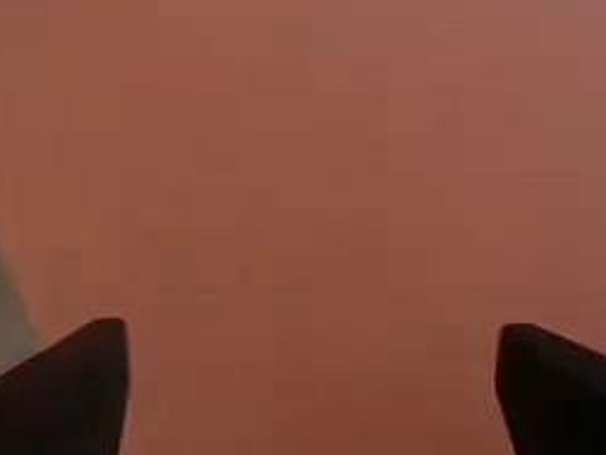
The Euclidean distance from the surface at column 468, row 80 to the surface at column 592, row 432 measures 0.099 m.
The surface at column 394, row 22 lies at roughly 0.169 m from the camera.
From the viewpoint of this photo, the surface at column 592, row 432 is 0.085 m away.
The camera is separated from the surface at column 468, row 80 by 0.169 m.
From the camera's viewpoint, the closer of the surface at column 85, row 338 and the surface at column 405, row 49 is the surface at column 85, row 338.
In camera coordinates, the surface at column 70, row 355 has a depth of 0.089 m.
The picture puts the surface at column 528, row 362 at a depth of 0.100 m.
